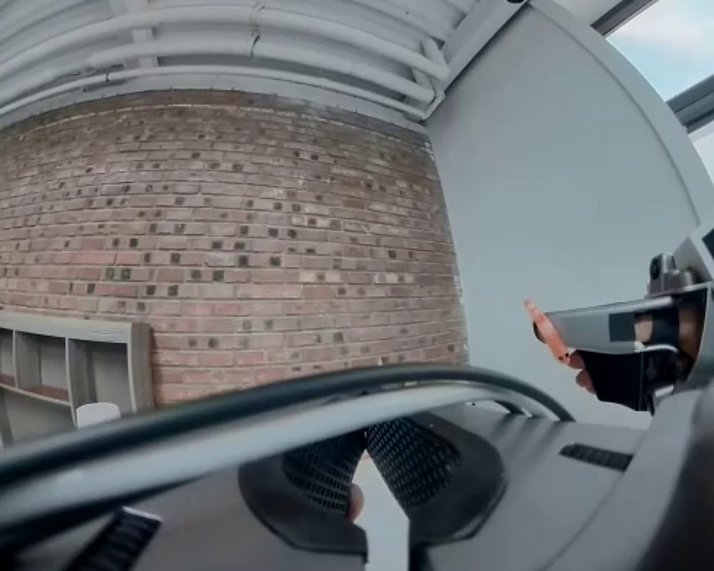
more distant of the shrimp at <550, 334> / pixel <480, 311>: pixel <480, 311>
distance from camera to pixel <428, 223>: 113 cm
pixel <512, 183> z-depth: 87 cm
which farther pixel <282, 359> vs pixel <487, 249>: pixel <487, 249>
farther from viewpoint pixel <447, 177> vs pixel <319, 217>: pixel <447, 177>
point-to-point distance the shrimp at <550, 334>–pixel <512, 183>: 111 cm
